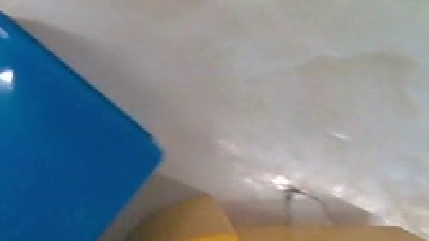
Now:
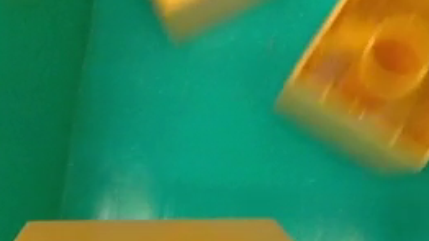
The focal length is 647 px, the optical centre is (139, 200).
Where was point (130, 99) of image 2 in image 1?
out of view
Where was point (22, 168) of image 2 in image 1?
out of view
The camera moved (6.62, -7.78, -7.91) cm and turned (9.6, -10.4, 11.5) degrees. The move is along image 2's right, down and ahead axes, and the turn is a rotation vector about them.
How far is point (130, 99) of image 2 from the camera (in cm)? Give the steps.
Match in image 1: out of view, so can't triangulate
Depth ≈ 17.5 cm
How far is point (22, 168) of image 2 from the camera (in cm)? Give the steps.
Match in image 1: out of view, so can't triangulate
Depth ≈ 13.9 cm
